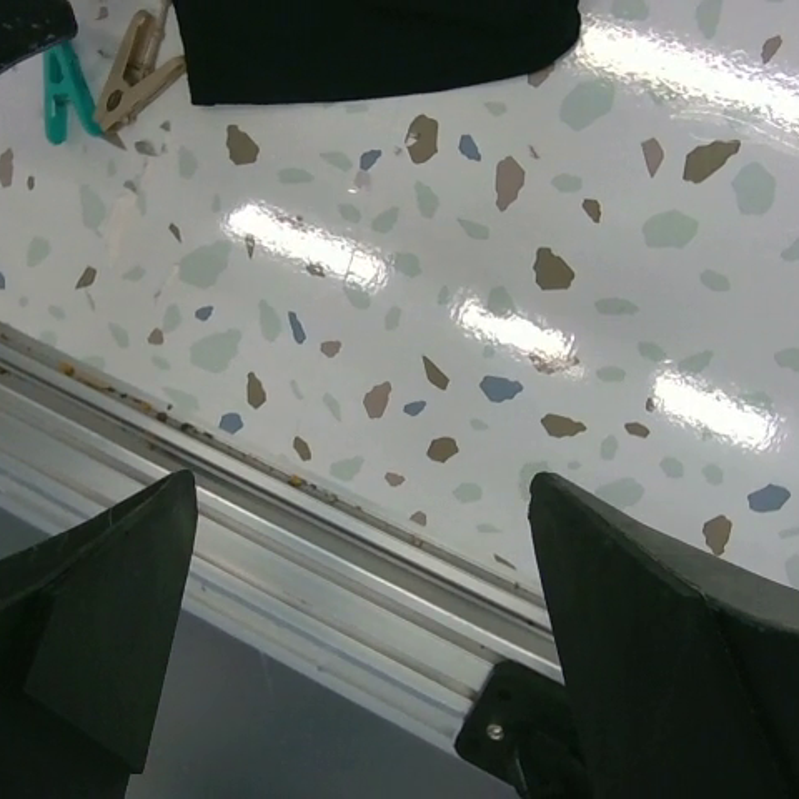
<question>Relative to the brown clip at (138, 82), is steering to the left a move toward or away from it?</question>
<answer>toward</answer>
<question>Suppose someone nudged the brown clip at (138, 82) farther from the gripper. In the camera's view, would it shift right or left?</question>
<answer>left</answer>
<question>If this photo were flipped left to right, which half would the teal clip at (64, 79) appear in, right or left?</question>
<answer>right</answer>
